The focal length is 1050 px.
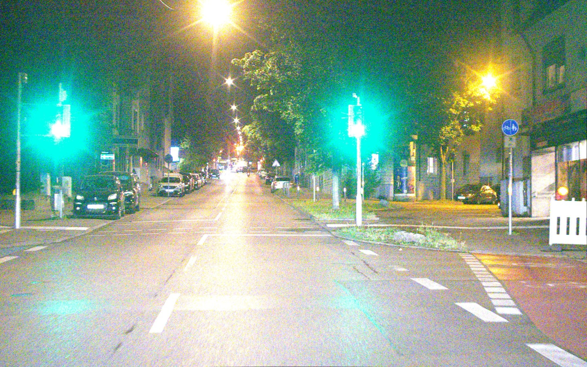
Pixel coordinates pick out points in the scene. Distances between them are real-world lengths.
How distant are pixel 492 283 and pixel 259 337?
6.08 m

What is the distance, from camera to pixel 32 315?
1139 cm

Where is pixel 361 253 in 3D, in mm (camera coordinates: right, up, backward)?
(1369, -1435, -20536)

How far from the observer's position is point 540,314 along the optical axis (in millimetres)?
11528

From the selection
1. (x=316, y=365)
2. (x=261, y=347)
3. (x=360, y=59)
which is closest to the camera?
(x=316, y=365)

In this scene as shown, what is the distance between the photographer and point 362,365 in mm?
8354

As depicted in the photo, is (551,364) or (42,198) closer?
(551,364)

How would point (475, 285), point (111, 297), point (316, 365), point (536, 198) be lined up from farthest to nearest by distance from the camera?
point (536, 198) > point (475, 285) > point (111, 297) > point (316, 365)

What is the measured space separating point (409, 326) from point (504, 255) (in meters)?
11.2

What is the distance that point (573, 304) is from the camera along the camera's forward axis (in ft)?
40.7

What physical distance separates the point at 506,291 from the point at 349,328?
13.4 ft

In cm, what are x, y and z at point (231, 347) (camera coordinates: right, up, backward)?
(-53, -147, -929)

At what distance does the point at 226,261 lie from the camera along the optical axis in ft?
60.3

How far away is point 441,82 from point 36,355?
30292 mm

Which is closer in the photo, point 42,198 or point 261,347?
point 261,347

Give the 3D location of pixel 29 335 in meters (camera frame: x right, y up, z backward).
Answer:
(-2.53, -1.49, -10.12)

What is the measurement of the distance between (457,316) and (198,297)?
11.3 feet

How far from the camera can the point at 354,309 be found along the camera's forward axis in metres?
12.0

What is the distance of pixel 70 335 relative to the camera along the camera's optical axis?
10131 mm

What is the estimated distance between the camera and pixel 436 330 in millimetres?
10333

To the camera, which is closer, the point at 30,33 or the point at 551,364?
the point at 551,364

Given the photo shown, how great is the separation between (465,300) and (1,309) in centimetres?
554

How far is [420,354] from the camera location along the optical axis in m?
8.95
